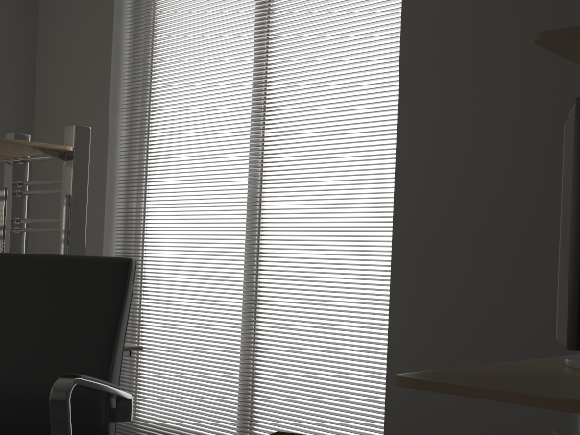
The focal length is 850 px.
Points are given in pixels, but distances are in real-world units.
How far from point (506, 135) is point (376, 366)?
1090 mm

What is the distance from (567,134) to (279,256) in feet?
8.82

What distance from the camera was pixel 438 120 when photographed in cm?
325

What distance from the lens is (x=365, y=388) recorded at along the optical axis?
3637mm

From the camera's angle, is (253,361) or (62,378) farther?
(253,361)

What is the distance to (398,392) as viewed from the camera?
3.29 m

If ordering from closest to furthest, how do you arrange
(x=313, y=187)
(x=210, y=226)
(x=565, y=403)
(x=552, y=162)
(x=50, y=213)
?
(x=565, y=403) < (x=552, y=162) < (x=313, y=187) < (x=210, y=226) < (x=50, y=213)

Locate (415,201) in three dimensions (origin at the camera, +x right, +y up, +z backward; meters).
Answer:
(0.49, 0.06, -3.30)

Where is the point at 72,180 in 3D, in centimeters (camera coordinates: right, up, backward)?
(-85, 14, -342)

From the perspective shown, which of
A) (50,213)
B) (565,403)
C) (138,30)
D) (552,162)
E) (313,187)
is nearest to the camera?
(565,403)

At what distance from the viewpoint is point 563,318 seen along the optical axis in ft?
4.07

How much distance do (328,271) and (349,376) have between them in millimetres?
514

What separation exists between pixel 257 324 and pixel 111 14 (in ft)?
6.45

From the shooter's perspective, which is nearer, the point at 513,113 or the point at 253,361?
the point at 513,113

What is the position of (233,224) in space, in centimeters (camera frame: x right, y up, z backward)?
(-28, -4, -431)

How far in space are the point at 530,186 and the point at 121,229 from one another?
2613 millimetres

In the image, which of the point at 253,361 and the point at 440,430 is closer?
the point at 440,430

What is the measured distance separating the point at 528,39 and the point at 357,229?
1.14 metres

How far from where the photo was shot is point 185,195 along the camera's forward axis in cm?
439

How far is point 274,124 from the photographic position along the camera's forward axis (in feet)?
13.2

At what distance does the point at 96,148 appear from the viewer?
16.0ft

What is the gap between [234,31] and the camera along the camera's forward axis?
4.25m

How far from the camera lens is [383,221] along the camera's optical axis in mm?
3487
